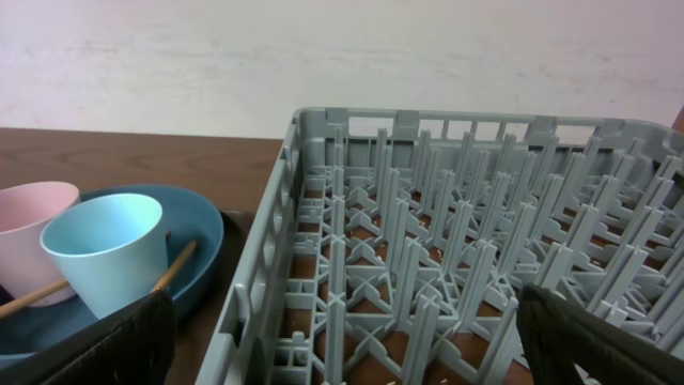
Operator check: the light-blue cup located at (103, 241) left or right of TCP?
left
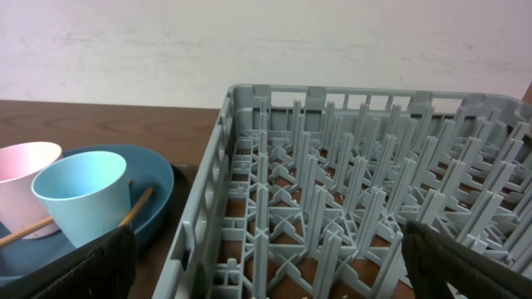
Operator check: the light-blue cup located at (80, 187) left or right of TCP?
left
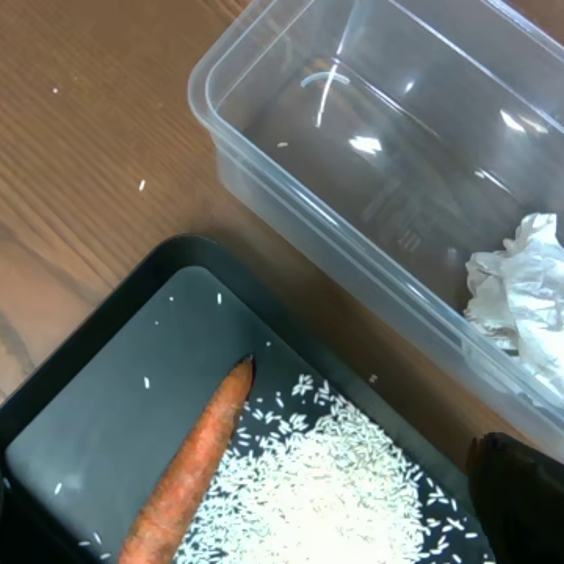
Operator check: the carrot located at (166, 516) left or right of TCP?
left
